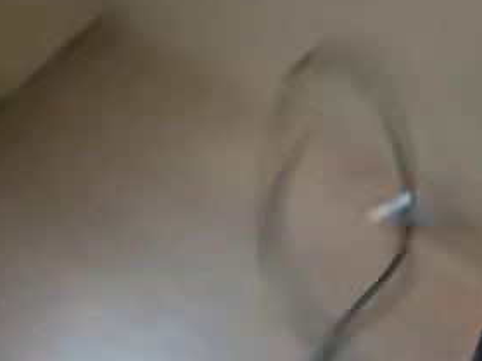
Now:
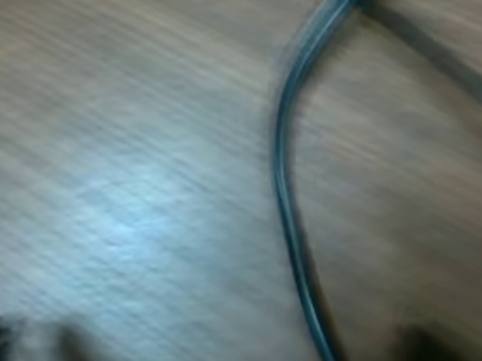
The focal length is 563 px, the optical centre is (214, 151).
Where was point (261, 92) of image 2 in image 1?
[281, 355]
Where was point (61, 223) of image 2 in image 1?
out of view
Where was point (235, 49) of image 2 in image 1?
[271, 334]
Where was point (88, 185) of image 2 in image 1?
out of view
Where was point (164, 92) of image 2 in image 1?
[242, 351]
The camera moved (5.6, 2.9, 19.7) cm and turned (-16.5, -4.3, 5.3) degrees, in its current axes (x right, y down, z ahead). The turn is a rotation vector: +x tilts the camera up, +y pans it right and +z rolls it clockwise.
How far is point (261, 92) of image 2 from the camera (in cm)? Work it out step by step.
In image 1: (281, 355)
Lens distortion: small
Corrected for the turn = (281, 355) rotated by (16.5, 4.3, -5.3) degrees = (330, 178)
Parallax in y = 178 - 92 = 86 px
Pixels from centre = 178 - 151 = 27 px
Depth = (focal length * move down - pixels from centre * move ahead) / parallax = (563 * 2.9 - 27 * 19.7) / 86 = (1632.7 - 531.9) / 86 = 1100.8 / 86 = 12.8 cm
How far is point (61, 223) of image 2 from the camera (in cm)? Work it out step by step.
In image 1: out of view, so can't triangulate
Depth ~ 12.2 cm
